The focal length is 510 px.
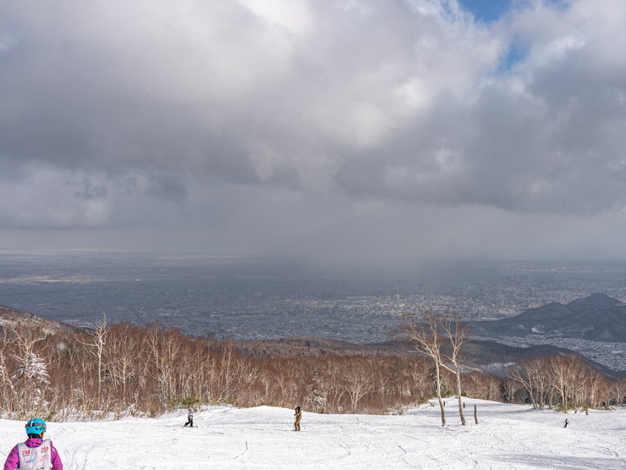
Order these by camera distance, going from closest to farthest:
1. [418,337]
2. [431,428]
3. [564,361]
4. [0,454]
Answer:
[0,454] → [431,428] → [418,337] → [564,361]

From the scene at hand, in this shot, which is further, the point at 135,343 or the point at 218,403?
the point at 135,343

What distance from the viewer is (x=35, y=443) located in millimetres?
7916

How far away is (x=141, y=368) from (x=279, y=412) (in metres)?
37.6

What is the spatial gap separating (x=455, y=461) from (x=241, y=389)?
47.8 meters

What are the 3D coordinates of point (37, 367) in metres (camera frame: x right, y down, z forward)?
(-24.35, 12.18, 48.84)

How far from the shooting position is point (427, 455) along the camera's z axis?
59.8 ft

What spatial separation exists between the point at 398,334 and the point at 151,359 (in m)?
41.8

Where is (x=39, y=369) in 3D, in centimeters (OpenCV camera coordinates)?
(-2421, 1234, 4885)

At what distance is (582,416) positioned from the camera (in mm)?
40878

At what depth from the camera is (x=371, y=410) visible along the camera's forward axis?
170 ft

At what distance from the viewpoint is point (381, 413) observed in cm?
4657

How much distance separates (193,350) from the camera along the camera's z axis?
7162 centimetres

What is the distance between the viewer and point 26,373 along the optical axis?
4668 cm

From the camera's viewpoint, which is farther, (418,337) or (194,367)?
(194,367)

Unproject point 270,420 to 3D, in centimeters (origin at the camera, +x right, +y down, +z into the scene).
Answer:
(-226, 1042, 2849)

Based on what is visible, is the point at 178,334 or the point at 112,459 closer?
the point at 112,459

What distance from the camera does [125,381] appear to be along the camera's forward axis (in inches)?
2350

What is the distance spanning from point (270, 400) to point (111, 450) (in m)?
42.7

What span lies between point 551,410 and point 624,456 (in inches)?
1294

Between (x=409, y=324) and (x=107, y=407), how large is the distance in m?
19.4

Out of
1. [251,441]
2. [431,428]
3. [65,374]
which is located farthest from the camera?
[65,374]

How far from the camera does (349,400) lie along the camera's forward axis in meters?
74.9
